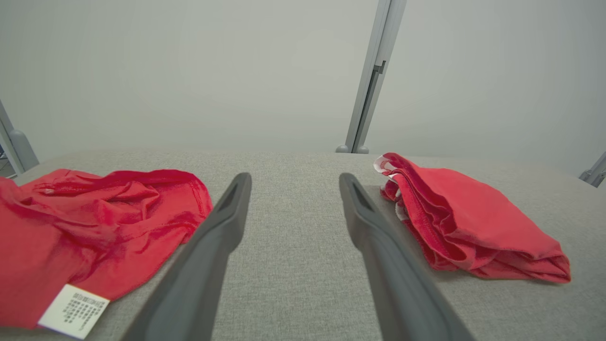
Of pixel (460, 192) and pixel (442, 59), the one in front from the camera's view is pixel (460, 192).
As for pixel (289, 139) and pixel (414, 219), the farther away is pixel (289, 139).
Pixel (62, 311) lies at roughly 14.8 cm from the camera.
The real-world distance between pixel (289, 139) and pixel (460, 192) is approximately 52.9 cm.
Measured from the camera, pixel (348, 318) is 18.5 cm away.
